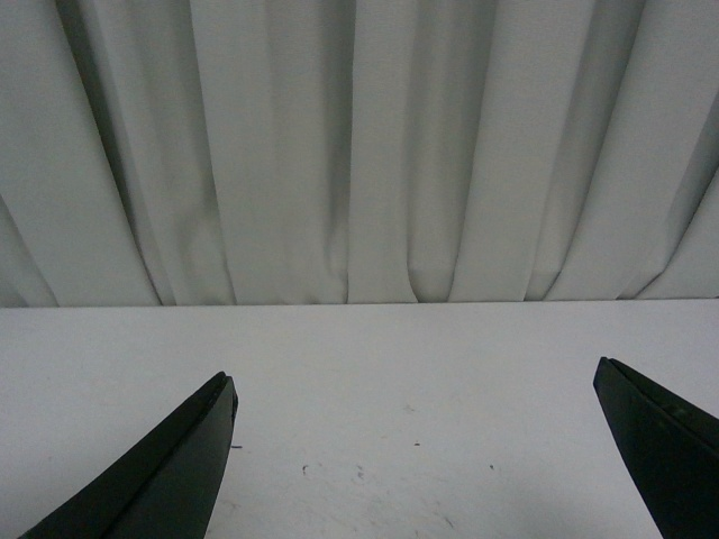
What depth does the camera see the surface at 471,190 at (centimetres)?
=> 47.0
Compute the depth of the surface at 589,23 in camera coordinates. Use centimetres.
=> 36.7
Estimate the camera's range to the surface at 488,30. Use centimetres.
=> 39.5
How far do you reckon the surface at 589,23 is from the surface at 471,190 (centimetres)?
=> 17.4
how far away is the surface at 299,432 from the camera in this shot
Use centimetres.
=> 41.4
From where this photo was taken, how far away is the surface at 437,111 (centimetres)?
=> 43.7
Would you say the surface at 20,32 lies more than 20 centimeters from where the camera is?
=> Yes
